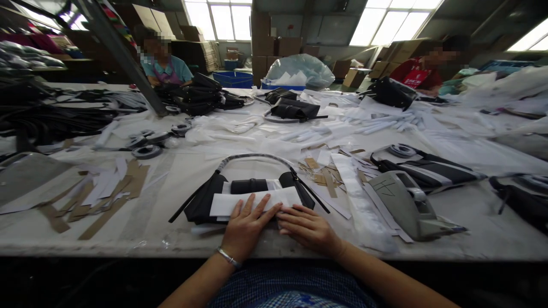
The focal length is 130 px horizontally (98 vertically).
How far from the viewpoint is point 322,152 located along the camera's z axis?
1.981 feet

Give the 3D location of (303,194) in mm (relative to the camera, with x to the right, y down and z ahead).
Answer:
(92, 149, 374)

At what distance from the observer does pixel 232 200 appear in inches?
13.74

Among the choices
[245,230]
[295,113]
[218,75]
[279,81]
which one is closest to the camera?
[245,230]

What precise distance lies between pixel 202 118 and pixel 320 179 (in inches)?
29.07

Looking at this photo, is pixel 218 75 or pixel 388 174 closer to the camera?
pixel 388 174

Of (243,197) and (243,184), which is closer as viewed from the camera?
(243,197)

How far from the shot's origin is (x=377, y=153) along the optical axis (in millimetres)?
631

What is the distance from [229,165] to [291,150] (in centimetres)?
27.1

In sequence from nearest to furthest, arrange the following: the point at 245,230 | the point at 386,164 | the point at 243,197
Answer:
the point at 245,230, the point at 243,197, the point at 386,164

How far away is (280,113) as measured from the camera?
0.803 metres

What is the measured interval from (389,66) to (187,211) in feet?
21.860

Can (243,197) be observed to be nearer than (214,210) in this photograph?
No

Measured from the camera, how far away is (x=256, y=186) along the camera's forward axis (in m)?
0.396

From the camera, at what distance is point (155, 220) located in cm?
35.9

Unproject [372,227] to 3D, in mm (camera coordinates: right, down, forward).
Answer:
(269, 254, 348)

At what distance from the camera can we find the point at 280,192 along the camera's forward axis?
1.201ft

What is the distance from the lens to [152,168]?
51.1cm

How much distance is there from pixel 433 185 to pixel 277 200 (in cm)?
46.9

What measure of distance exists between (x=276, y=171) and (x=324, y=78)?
7.580 ft

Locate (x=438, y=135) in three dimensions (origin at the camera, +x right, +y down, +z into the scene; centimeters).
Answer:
(95.9, -14.2, 75.7)

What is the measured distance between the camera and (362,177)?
49.0cm

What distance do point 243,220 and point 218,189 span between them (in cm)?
12.9
